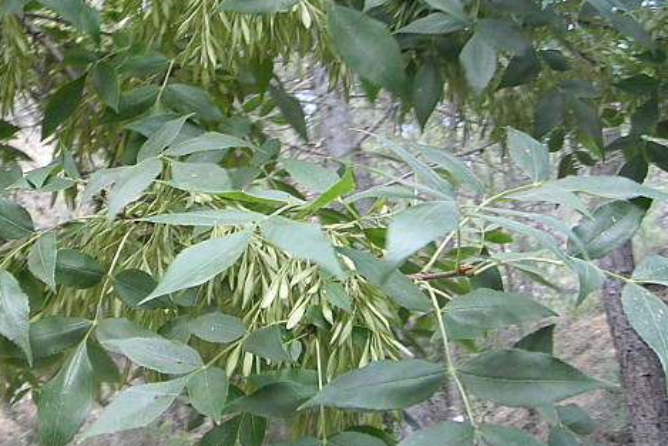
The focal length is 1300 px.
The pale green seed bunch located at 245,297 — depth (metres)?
0.666
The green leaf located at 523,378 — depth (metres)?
0.543
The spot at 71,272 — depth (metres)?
0.662
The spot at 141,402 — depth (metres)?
0.576
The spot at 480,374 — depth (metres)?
0.549
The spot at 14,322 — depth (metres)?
0.608
